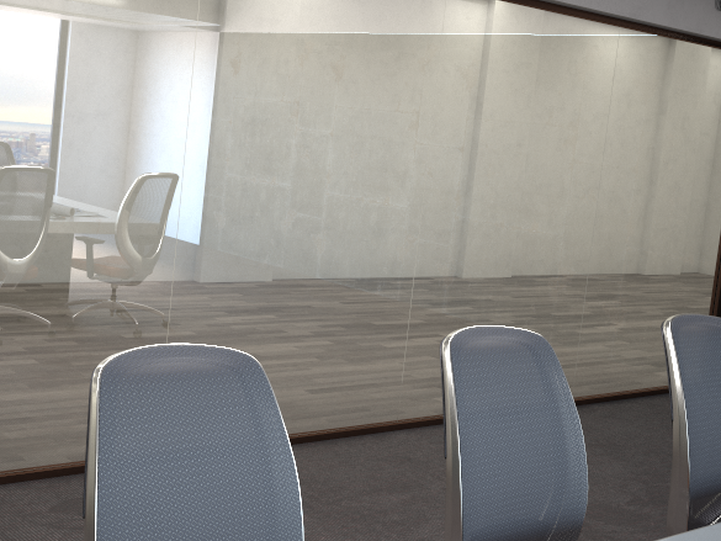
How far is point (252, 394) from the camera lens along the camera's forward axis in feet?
7.27

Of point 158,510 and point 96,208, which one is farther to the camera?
point 96,208

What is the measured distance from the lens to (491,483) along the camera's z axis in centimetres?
264

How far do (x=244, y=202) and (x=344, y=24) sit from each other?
1031 mm

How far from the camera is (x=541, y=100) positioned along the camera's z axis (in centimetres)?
644

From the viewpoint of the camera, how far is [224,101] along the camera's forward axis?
4937mm

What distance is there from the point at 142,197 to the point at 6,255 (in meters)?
0.67

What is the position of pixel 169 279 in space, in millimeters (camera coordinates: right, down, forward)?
(-864, 40, 4901)

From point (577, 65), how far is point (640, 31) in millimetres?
650

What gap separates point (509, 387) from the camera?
2.74 m

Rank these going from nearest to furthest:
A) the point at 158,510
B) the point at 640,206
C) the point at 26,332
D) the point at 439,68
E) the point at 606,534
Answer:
1. the point at 158,510
2. the point at 26,332
3. the point at 606,534
4. the point at 439,68
5. the point at 640,206

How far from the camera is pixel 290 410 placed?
553 centimetres

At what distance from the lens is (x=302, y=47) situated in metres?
5.18

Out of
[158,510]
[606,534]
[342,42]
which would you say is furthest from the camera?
[342,42]

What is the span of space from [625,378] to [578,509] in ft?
15.7

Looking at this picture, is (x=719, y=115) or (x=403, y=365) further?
(x=719, y=115)

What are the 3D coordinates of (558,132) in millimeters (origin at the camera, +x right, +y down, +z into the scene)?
(1177, -825, 6595)

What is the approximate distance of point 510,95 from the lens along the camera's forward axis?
6251 millimetres

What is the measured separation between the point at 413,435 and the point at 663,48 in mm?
3087

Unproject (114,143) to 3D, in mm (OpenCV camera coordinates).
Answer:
(-1053, -542, 4588)

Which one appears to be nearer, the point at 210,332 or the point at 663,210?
the point at 210,332

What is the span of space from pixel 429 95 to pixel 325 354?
1.47 meters

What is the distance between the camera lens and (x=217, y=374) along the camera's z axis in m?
2.18
